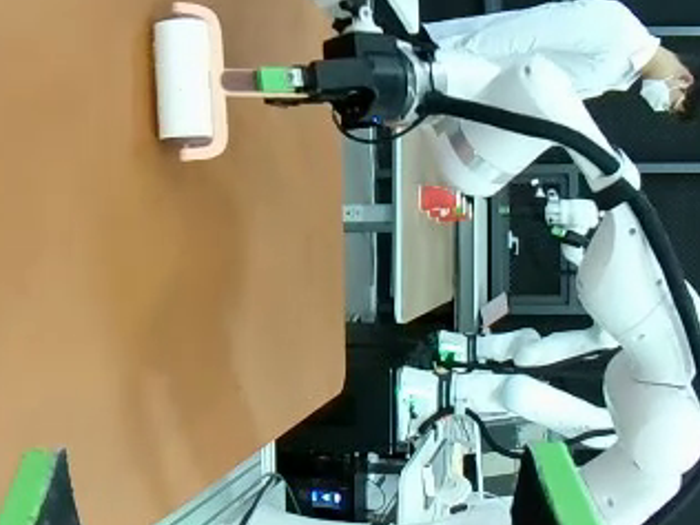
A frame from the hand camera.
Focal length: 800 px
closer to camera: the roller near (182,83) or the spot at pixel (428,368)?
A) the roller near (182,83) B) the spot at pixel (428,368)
A
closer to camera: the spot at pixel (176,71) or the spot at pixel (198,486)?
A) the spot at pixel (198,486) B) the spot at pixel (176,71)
B
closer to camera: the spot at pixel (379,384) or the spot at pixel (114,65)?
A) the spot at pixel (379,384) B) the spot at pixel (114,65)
B
